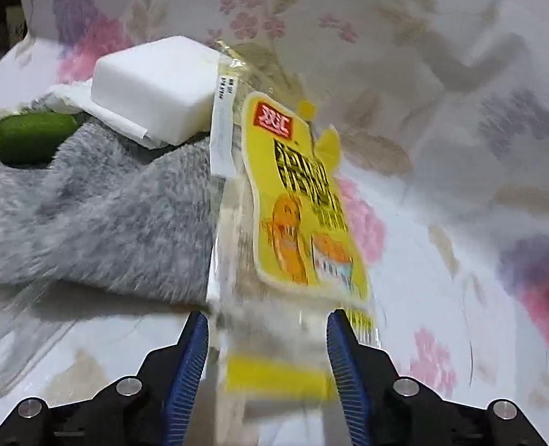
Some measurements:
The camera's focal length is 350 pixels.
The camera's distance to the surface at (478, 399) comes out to 160 mm.
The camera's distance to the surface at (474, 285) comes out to 227 mm.
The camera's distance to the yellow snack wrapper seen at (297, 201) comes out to 173 mm.
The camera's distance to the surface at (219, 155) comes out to 149 mm.
